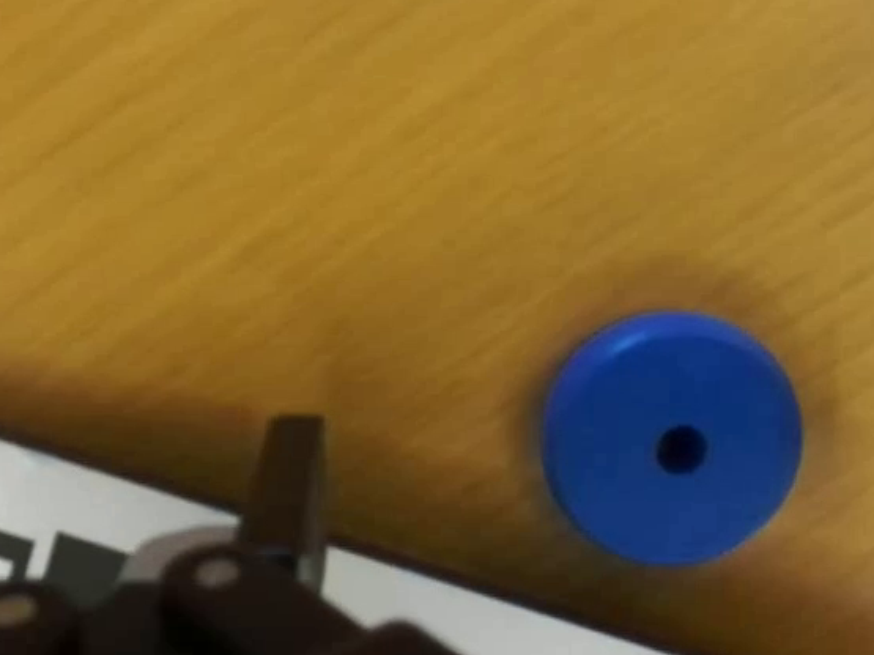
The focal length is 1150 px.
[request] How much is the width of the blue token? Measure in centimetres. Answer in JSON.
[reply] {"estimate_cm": 3.7}
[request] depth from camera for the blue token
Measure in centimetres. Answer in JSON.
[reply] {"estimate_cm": 16.6}
